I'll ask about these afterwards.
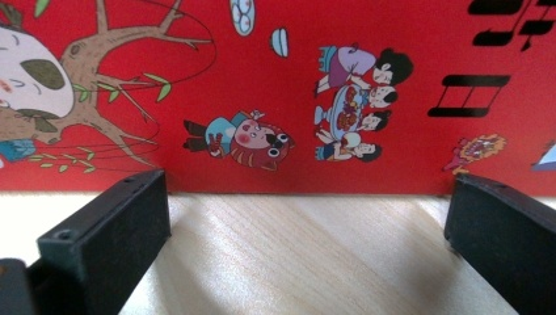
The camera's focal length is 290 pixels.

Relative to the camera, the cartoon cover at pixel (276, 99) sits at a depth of 67 millimeters.
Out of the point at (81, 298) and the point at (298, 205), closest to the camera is the point at (81, 298).
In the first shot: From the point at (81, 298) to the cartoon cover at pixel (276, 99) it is 56 millimeters.
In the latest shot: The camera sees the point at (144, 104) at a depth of 69 millimeters.
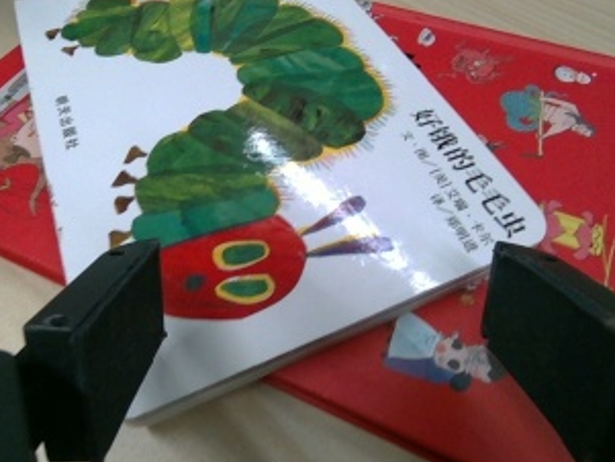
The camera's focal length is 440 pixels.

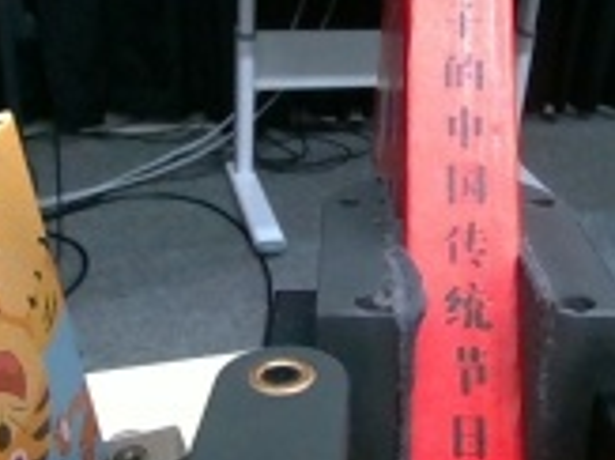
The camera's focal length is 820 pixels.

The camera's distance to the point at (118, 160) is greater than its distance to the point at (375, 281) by 2154 millimeters.
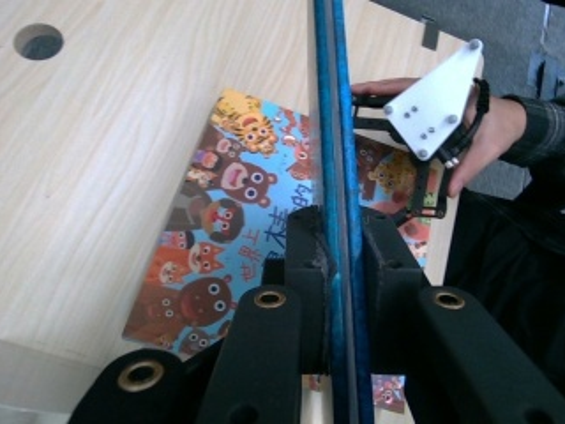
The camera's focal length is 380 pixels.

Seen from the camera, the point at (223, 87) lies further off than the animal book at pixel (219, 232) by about 90 millimeters.
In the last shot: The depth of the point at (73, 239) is 379 millimeters.
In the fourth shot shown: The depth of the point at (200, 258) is 352 millimeters.
